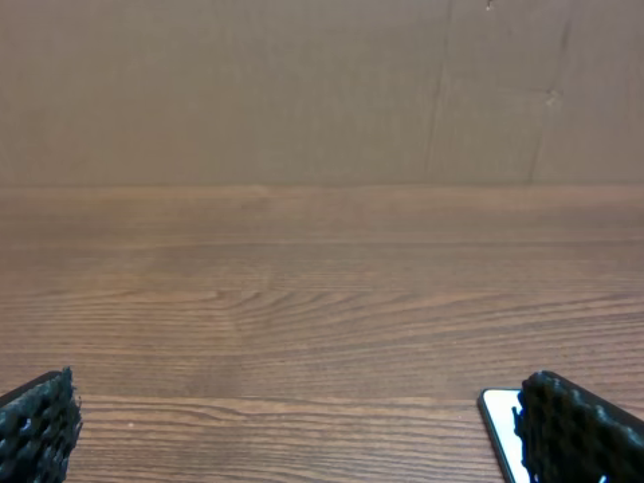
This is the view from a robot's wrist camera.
more distant of the surface at (x=625, y=129) / the surface at (x=114, y=298) - the surface at (x=625, y=129)
the surface at (x=215, y=231) depth from viewpoint - 50.0 cm
camera-nearest of the surface at (x=42, y=32) and the surface at (x=507, y=274) - the surface at (x=507, y=274)
distance camera to the surface at (x=301, y=346) - 34.2 cm
sensor-to-surface at (x=258, y=328) distance - 36.0 cm
line length the surface at (x=215, y=231) to the surface at (x=301, y=346) - 21.3 cm
